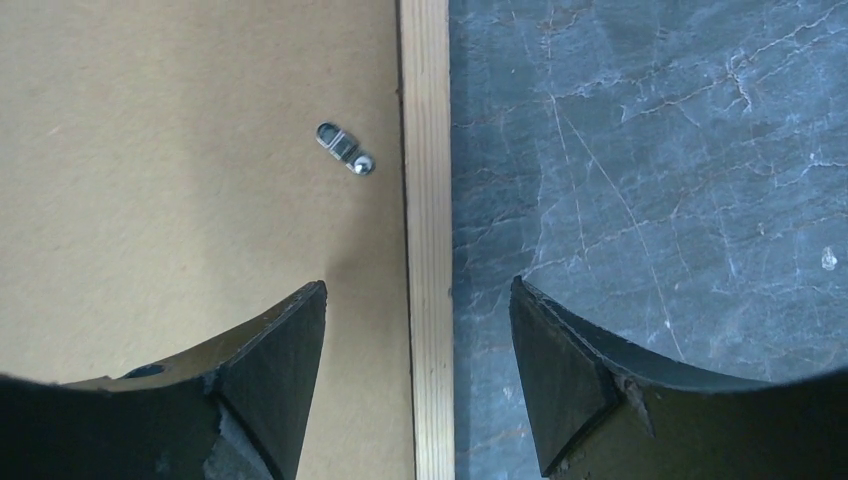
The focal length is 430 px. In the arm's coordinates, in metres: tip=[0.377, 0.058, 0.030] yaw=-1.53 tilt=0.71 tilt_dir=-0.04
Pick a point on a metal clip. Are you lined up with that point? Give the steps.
Metal clip: at (337, 140)
Going straight down, the gripper lands at: (416, 286)
Gap right in the picture: about -0.027 m
Gap up in the picture: about 0.051 m
Picture right, in the arm's axes = (cos(yaw), sin(yaw)) = (cos(-1.53), sin(-1.53)) = (0.041, -0.999)
Picture up, in the arm's axes = (-sin(yaw), cos(yaw)) = (0.999, 0.041)
Move = gap right * picture right + gap up * picture up = -0.027 * (0.041, -0.999) + 0.051 * (0.999, 0.041) = (0.050, 0.029) m
Goal = tip + move = (0.377, 0.058) + (0.050, 0.029) = (0.427, 0.087) m
Length of the move = sqrt(0.050^2 + 0.029^2) = 0.058 m
Lined up (within 0.02 m)? 0.058 >= 0.02, so no
